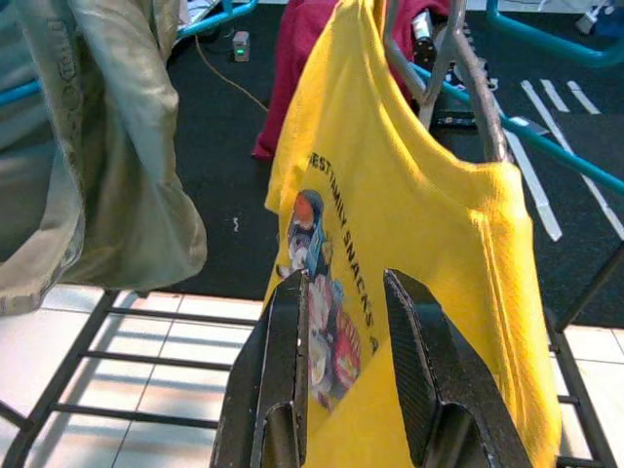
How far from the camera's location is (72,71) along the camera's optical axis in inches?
10.45

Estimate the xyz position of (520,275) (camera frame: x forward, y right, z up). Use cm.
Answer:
(12.2, 6.5, -1.5)

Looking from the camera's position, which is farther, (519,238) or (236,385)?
(519,238)

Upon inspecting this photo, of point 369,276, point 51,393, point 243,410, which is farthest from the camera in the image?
point 51,393

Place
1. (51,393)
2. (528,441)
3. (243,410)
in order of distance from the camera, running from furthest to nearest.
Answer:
(51,393) → (528,441) → (243,410)

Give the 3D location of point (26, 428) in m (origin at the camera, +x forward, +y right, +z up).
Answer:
(0.713, -0.512, -0.361)

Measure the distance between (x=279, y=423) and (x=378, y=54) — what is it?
20.8 centimetres

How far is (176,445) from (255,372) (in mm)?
870

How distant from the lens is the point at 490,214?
0.132 meters

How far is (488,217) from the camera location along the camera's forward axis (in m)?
0.132

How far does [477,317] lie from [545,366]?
2.4 cm

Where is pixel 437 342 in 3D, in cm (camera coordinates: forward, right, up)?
(7.9, 2.5, -2.3)

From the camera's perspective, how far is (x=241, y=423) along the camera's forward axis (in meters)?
0.066

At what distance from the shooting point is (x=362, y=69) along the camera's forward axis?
23.9cm

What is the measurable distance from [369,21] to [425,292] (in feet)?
0.652

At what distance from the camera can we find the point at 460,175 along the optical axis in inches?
5.78

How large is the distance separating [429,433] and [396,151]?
14.1 cm

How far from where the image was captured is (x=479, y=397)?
69 millimetres

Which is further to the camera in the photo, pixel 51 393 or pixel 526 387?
pixel 51 393

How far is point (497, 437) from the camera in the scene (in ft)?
0.207

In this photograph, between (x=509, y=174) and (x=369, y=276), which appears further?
(x=369, y=276)

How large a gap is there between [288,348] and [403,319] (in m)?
0.028

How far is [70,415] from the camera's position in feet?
2.752
